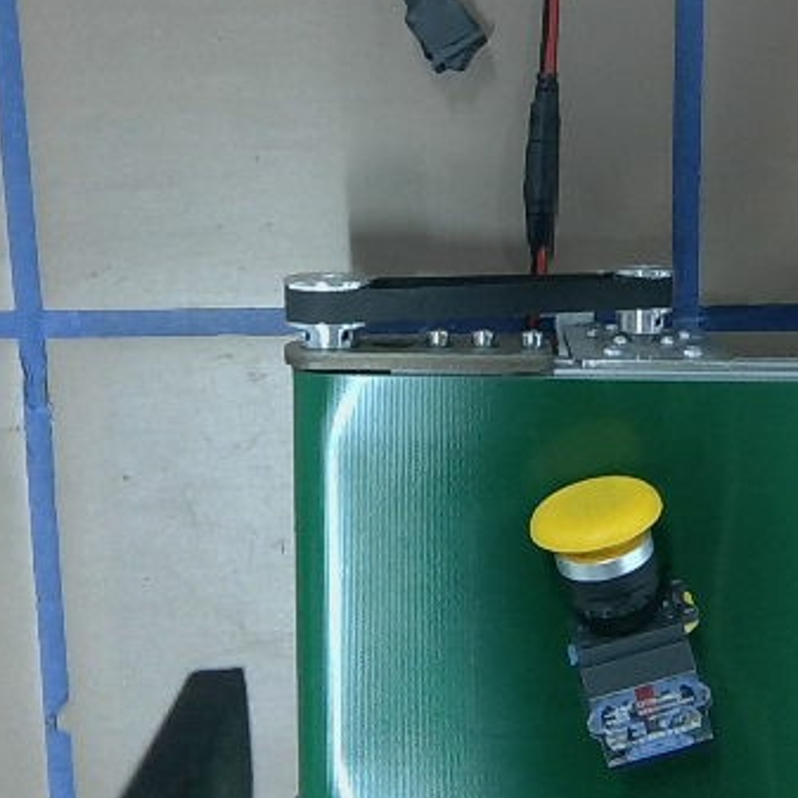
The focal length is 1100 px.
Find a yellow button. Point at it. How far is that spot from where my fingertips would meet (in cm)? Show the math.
Where the fingertips would meet: at (574, 687), depth ~ 16.0 cm
Yellow button: at (595, 519), depth ~ 32.4 cm
Forward = object depth - fingertip depth = 32.4 - 16.0 = 16.4 cm
Right of the fingertips ~ 1.9 cm
Down from the fingertips ~ 0.9 cm
Distance = sqrt(forward**2 + right**2 + down**2) = sqrt(16.4**2 + 1.9**2 + 0.9**2) = 16.5 cm
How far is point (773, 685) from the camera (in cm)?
34.2
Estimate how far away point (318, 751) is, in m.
0.34
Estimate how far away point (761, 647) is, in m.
0.34
